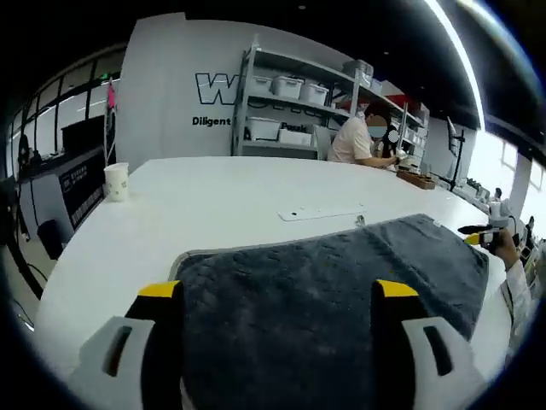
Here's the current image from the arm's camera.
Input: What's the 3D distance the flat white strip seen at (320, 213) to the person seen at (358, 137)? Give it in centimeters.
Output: Just about 108.5cm.
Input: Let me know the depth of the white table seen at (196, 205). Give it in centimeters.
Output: Roughly 36.6cm.
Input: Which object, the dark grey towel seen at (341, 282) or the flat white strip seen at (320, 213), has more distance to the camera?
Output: I think the flat white strip.
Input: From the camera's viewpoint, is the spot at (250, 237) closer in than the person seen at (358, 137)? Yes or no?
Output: yes
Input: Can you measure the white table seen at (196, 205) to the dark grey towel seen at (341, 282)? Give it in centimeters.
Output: It comes to 31.9cm.
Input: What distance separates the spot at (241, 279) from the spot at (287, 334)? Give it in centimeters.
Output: The distance is about 8.6cm.
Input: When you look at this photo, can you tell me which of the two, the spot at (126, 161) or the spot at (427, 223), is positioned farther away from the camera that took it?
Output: The spot at (126, 161) sits farther back.
